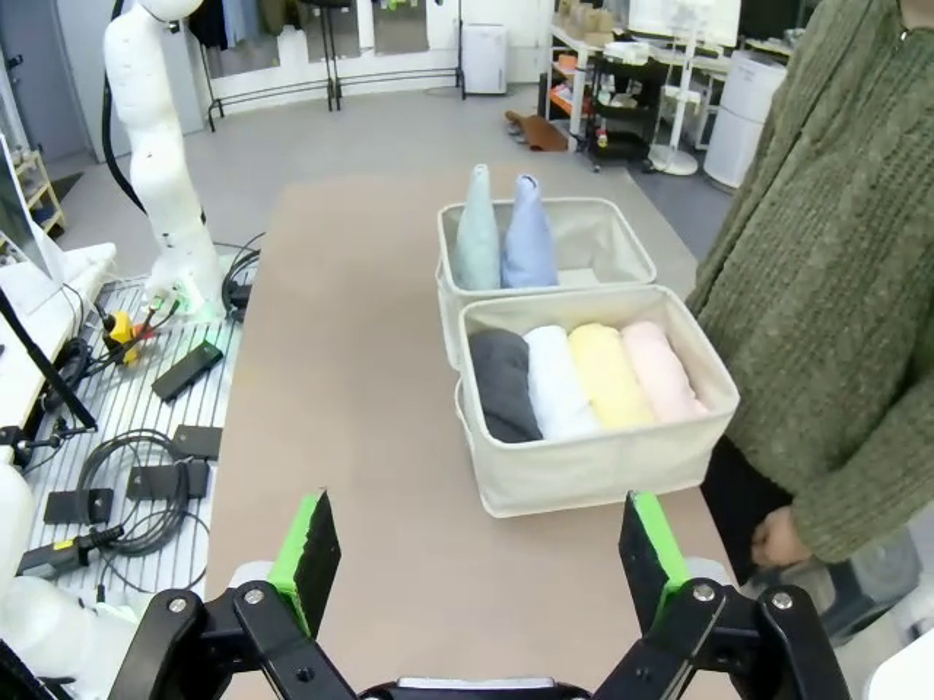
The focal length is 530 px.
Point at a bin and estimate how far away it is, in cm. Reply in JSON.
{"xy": [546, 474], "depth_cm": 52.6}
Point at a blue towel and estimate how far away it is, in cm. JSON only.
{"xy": [475, 266], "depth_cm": 73.1}
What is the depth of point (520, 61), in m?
3.934
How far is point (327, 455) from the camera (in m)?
0.643
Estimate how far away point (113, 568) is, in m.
0.643
